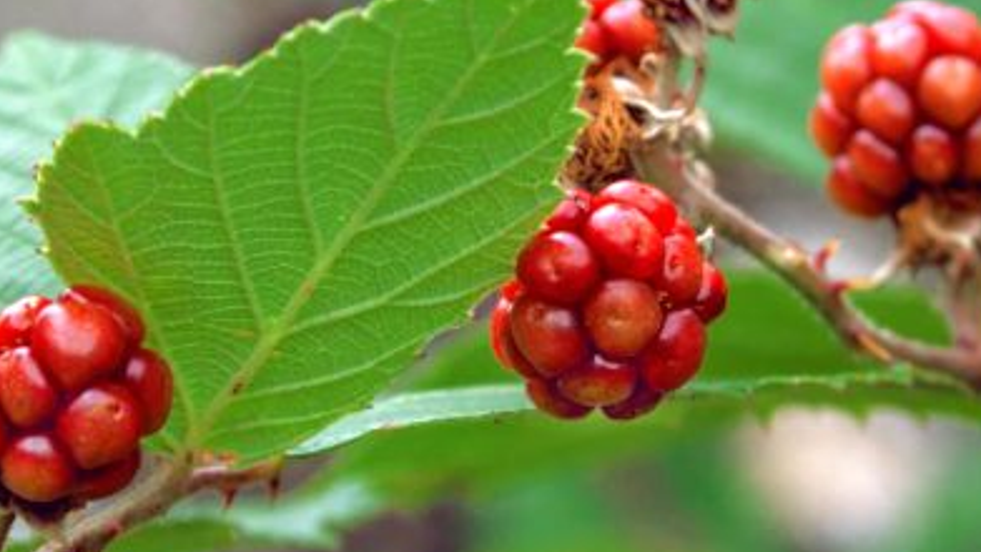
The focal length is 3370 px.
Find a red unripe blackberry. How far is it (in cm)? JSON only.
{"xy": [608, 304], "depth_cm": 16.4}
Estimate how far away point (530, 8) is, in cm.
15.8
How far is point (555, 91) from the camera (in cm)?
16.0
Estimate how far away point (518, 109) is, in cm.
16.0
